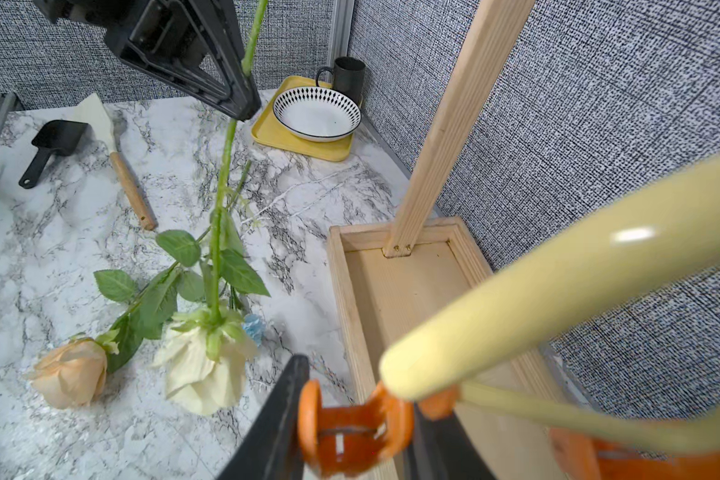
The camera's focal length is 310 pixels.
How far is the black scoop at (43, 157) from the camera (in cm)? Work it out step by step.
True span ≈ 14.3 cm
Edges: (22, 187), (71, 121)
Span in the image = √((71 − 22)² + (187 − 121)²) = 82 px
Distance = focal length × true span ÷ span in the image = 310 × 14.3 ÷ 82 = 54.1 cm
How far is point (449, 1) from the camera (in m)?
0.543
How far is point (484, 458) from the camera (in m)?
0.355
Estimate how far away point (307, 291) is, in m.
0.459
